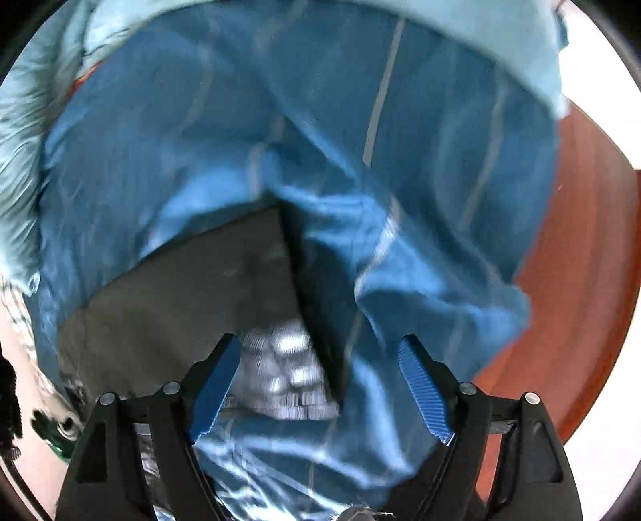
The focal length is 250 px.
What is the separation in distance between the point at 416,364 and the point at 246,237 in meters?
0.089

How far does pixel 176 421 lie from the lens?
55 millimetres

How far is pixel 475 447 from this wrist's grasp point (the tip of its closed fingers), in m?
0.096

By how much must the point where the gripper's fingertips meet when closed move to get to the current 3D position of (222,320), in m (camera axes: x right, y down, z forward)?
(-0.046, -0.013, -0.020)

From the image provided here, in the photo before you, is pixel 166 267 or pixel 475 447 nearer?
pixel 475 447

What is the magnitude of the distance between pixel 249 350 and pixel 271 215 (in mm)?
63

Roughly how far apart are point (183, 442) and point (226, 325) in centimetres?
6.6

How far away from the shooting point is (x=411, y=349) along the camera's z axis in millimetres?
93

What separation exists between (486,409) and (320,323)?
0.081 meters

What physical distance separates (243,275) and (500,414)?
11.9 cm

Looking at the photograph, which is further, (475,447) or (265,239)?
(265,239)

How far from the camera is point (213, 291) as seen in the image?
0.109 m

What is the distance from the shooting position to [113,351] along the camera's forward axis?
0.120 metres

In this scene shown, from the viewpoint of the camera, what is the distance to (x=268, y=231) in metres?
0.104

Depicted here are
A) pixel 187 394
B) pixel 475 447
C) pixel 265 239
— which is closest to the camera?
pixel 475 447

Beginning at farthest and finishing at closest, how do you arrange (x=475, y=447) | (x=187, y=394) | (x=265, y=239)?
(x=265, y=239) → (x=187, y=394) → (x=475, y=447)

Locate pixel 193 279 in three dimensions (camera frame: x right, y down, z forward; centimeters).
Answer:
(-6.1, 0.5, 10.9)

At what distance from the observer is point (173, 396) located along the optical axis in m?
0.063

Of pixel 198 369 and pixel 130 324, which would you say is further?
pixel 130 324

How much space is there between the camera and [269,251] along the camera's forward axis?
10.5 cm

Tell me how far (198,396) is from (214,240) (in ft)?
0.227

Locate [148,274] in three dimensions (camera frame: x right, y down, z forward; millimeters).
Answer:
(-94, 3, 113)

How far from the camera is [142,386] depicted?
119mm

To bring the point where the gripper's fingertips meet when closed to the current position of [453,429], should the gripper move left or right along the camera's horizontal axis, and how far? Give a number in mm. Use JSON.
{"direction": "right", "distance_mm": 41}

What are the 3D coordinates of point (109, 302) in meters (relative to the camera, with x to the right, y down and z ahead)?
(-0.136, 0.021, 0.117)

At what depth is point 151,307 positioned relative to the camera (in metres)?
0.114
